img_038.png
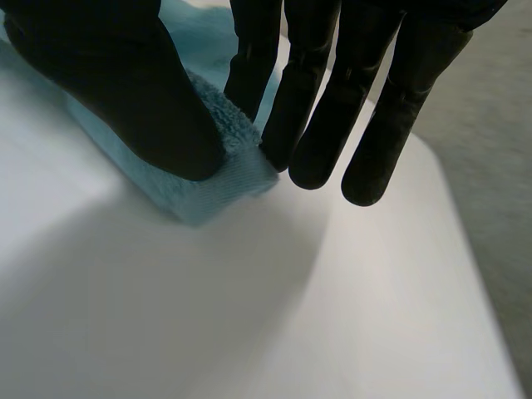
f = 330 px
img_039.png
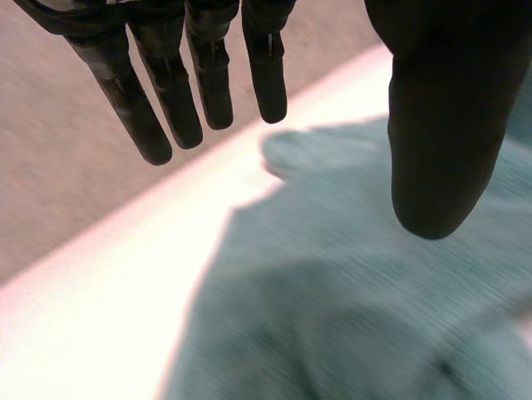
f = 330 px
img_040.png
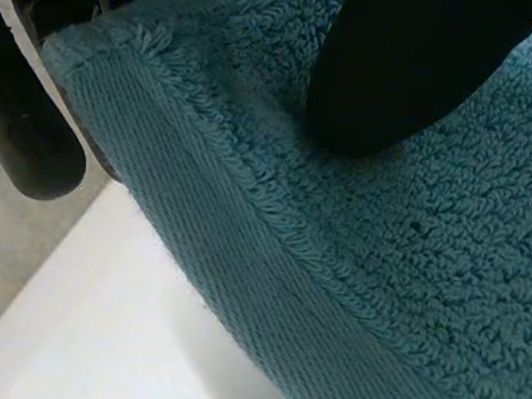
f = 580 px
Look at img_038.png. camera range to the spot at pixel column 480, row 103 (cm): 55
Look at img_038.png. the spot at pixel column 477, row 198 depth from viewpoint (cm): 62
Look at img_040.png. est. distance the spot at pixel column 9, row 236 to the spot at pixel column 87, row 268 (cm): 13
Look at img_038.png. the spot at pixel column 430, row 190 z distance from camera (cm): 42
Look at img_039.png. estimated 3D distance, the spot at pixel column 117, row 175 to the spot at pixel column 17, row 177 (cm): 18
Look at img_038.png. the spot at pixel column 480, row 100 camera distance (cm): 54
